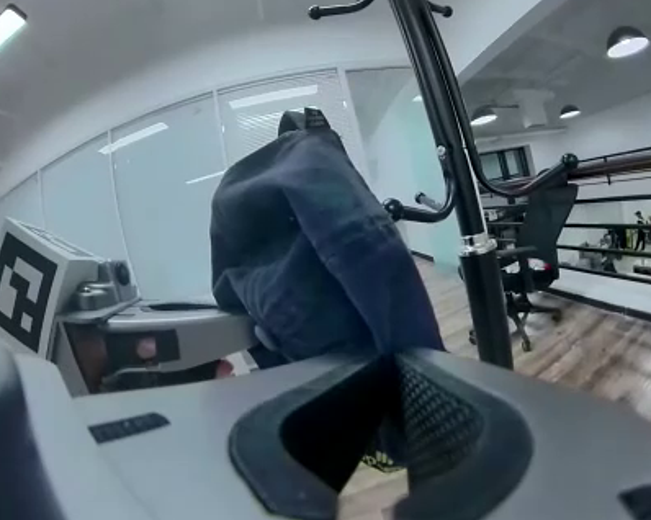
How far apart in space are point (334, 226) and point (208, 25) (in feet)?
9.434

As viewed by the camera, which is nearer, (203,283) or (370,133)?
(203,283)

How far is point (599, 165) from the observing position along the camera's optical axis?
2.629 feet

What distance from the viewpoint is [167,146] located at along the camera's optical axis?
1.879 meters

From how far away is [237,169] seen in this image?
0.454 feet

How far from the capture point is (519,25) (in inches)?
35.62

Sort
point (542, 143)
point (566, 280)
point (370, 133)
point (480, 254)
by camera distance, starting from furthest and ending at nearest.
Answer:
point (542, 143), point (370, 133), point (566, 280), point (480, 254)

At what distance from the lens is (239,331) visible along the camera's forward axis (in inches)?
5.74

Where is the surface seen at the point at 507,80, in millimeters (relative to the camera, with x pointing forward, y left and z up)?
(2732, -2955, 3033)

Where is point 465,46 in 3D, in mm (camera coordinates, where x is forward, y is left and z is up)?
(1458, -1152, 1906)

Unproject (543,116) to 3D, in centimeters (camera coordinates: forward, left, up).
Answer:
(295.9, -400.3, 266.9)

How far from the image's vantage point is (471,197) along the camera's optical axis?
0.246 m

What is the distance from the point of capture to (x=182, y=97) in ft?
5.940

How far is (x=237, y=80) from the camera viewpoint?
5.901ft

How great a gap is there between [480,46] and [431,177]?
1.460 m

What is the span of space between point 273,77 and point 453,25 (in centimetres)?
173.6

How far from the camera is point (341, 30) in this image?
1.718m

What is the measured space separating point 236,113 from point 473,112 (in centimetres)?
403.7

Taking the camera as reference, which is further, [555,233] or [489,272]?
[555,233]

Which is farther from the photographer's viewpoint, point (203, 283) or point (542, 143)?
point (542, 143)

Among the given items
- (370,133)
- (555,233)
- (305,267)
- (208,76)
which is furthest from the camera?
(370,133)

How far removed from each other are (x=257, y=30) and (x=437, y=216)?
2614 mm

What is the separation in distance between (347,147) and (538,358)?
2.043 m
